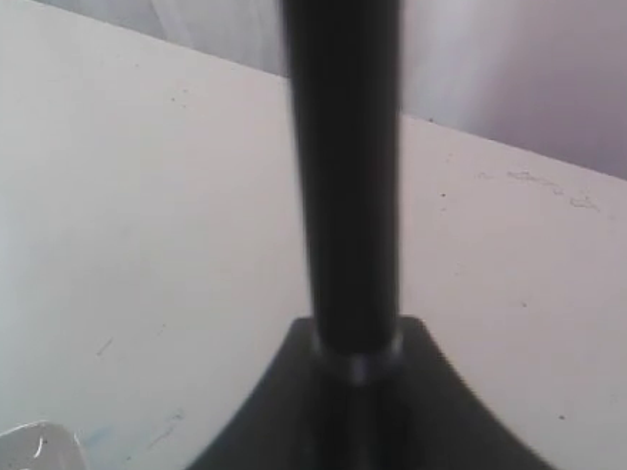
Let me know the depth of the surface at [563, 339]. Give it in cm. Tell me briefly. I'd estimate 40.8 cm.
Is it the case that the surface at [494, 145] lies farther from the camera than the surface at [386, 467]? yep
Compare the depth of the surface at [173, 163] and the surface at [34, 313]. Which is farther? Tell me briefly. Looks like the surface at [173, 163].
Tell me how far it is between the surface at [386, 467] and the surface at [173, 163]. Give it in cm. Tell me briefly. My estimate is 53.9 cm.
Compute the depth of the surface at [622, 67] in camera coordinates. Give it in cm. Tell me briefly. Somewhere near 52.3 cm.
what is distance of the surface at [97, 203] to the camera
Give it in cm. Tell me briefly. Estimated at 59.7 cm.
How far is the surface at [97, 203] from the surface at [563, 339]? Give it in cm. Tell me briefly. I get 38.5 cm.
